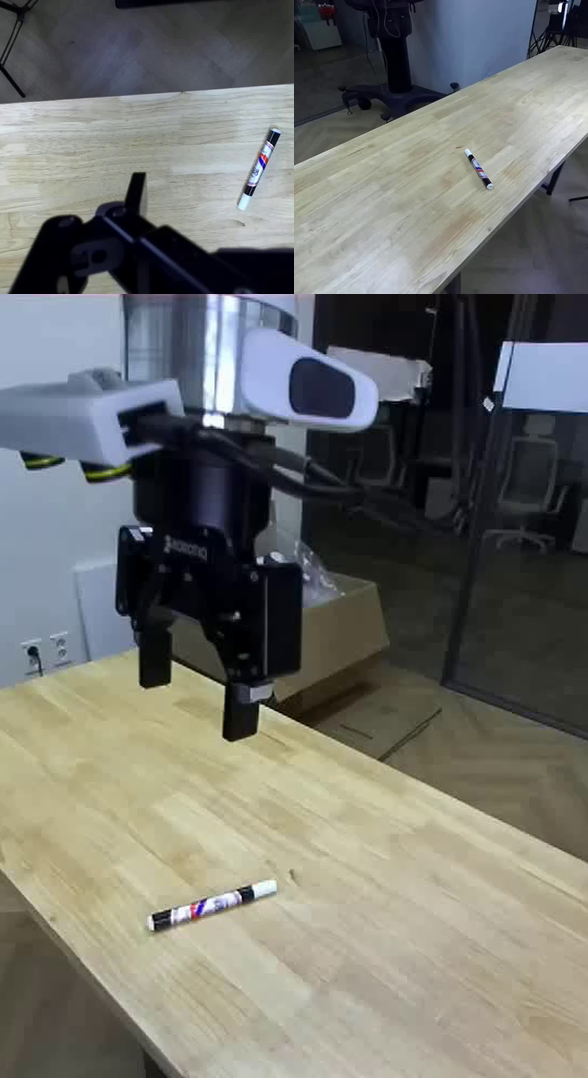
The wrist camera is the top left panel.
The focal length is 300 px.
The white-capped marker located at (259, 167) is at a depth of 18.7 inches.
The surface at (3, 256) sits 22.8 inches from the camera.
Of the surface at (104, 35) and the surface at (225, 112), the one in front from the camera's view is the surface at (225, 112).
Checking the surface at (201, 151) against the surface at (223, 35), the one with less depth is the surface at (201, 151).
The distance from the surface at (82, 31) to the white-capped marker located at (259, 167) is 36.8 inches.
